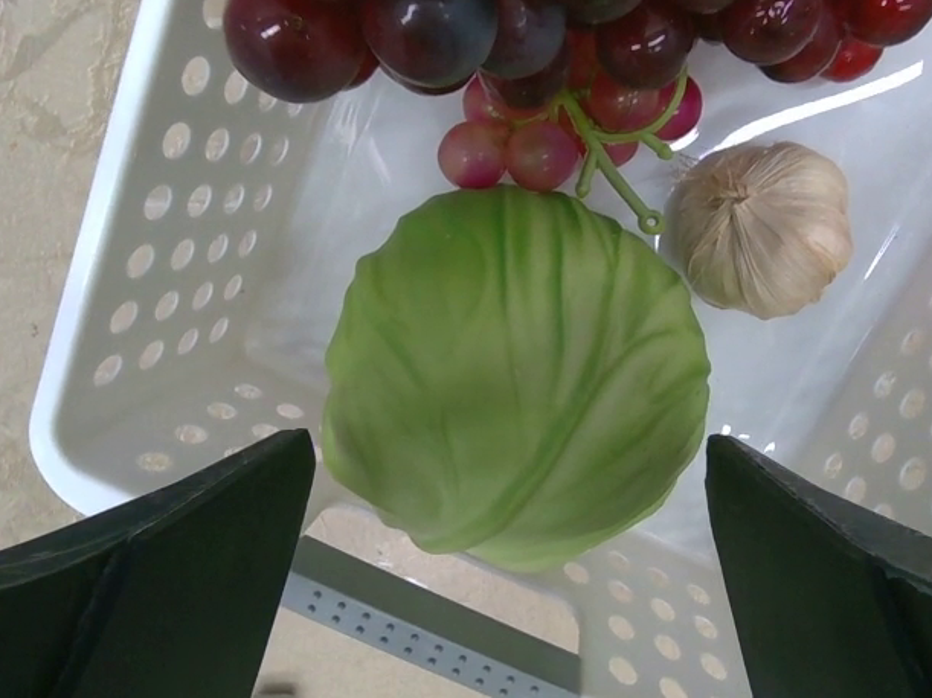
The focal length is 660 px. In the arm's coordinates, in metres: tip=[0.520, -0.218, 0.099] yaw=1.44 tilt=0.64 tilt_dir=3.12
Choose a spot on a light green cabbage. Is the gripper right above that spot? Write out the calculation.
Light green cabbage: pixel (519, 386)
Where the gripper would land: (506, 443)
Offset right in the picture: about 0.003 m
Offset up in the picture: about 0.016 m
Picture right, in the arm's axes = (cos(yaw), sin(yaw)) = (cos(1.44), sin(1.44)) = (0.130, 0.991)
Picture up, in the arm's axes = (-sin(yaw), cos(yaw)) = (-0.991, 0.130)
Move = offset right * picture right + offset up * picture up = 0.003 * (0.130, 0.991) + 0.016 * (-0.991, 0.130) = (-0.015, 0.005) m
Goal = tip + move = (0.520, -0.218) + (-0.015, 0.005) = (0.505, -0.213) m
Distance to move = sqrt((-0.015)^2 + 0.005^2) = 0.016 m
Lined up (within 0.02 m)? 0.016 < 0.02, so yes
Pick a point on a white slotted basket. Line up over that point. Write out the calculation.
White slotted basket: pixel (159, 272)
Where the gripper would land: (506, 443)
Offset right in the picture: about -0.088 m
Offset up in the picture: about 0.035 m
Picture right, in the arm's axes = (cos(yaw), sin(yaw)) = (cos(1.44), sin(1.44)) = (0.130, 0.991)
Picture up, in the arm's axes = (-sin(yaw), cos(yaw)) = (-0.991, 0.130)
Move = offset right * picture right + offset up * picture up = -0.088 * (0.130, 0.991) + 0.035 * (-0.991, 0.130) = (-0.046, -0.083) m
Goal = tip + move = (0.520, -0.218) + (-0.046, -0.083) = (0.474, -0.301) m
Distance to move = sqrt((-0.046)^2 + (-0.083)^2) = 0.095 m
Lined up to begin with (within 0.02 m)? 0.095 >= 0.02, so no
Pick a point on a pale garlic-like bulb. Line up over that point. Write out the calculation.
Pale garlic-like bulb: pixel (763, 226)
Where the gripper would land: (506, 443)
Offset right in the picture: about 0.061 m
Offset up in the picture: about 0.048 m
Picture right, in the arm's axes = (cos(yaw), sin(yaw)) = (cos(1.44), sin(1.44)) = (0.130, 0.991)
Picture up, in the arm's axes = (-sin(yaw), cos(yaw)) = (-0.991, 0.130)
Move = offset right * picture right + offset up * picture up = 0.061 * (0.130, 0.991) + 0.048 * (-0.991, 0.130) = (-0.040, 0.067) m
Goal = tip + move = (0.520, -0.218) + (-0.040, 0.067) = (0.480, -0.151) m
Distance to move = sqrt((-0.040)^2 + 0.067^2) = 0.078 m
Lined up to begin with (within 0.02 m)? 0.078 >= 0.02, so no
